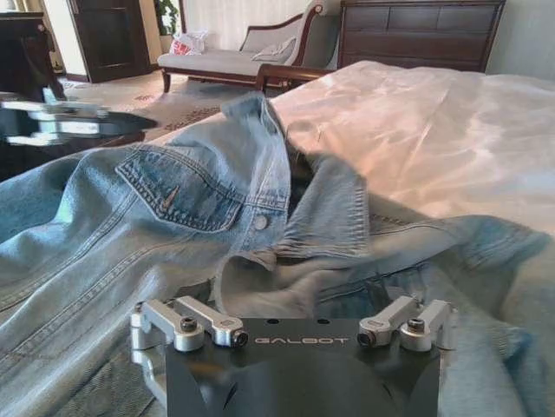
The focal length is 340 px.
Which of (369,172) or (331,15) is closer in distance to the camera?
(369,172)

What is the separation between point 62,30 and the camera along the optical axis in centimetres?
397.0

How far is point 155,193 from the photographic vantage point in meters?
0.394

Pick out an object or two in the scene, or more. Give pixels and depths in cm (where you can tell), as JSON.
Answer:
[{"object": "buttoned chest pocket", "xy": [178, 196], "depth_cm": 40.1}, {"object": "raised collar", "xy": [261, 122]}]

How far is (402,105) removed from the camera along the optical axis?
0.865 meters

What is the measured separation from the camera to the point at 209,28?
13.084ft

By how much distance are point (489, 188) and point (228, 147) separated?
15.78 inches

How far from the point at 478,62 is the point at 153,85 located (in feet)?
11.026

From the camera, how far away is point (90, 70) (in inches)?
162.49

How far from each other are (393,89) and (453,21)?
1.923 m

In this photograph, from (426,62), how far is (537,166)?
250.4cm

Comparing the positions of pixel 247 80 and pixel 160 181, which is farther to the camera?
pixel 247 80

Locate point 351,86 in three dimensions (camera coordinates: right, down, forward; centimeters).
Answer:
(25.3, -40.4, 110.1)

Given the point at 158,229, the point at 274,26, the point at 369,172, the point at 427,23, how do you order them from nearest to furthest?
the point at 158,229 < the point at 369,172 < the point at 427,23 < the point at 274,26

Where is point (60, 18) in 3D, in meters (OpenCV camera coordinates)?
(-2.470, -2.218, 3.884)

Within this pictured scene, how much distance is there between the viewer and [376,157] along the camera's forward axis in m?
0.615

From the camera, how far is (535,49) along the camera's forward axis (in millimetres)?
2664

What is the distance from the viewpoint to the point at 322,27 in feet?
9.469
